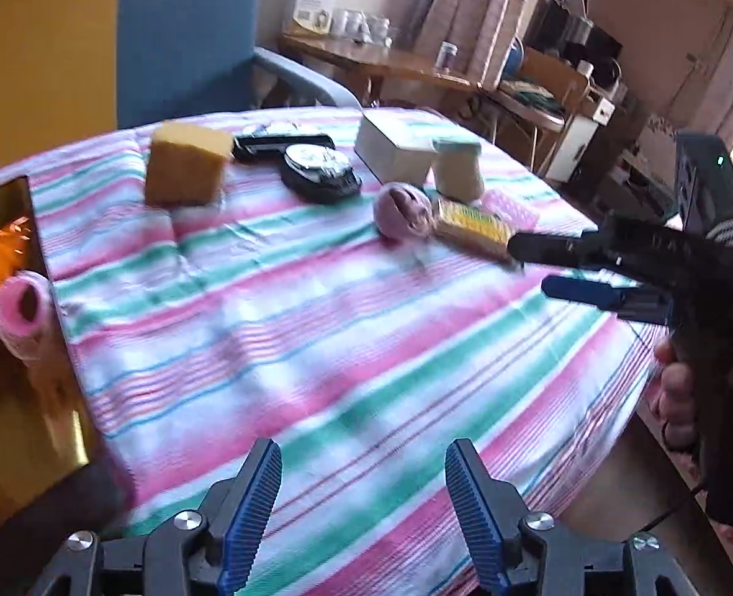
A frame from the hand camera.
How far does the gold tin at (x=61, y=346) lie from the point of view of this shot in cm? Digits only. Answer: 12.8
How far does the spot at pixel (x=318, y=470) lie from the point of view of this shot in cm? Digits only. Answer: 16.3
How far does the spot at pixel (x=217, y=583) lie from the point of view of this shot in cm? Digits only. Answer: 5.4
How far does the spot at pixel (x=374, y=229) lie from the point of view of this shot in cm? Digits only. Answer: 32.3
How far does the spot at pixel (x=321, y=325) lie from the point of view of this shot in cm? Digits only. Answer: 22.8
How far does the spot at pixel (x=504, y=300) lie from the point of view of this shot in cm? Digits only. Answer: 29.4
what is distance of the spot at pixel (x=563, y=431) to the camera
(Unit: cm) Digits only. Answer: 21.5
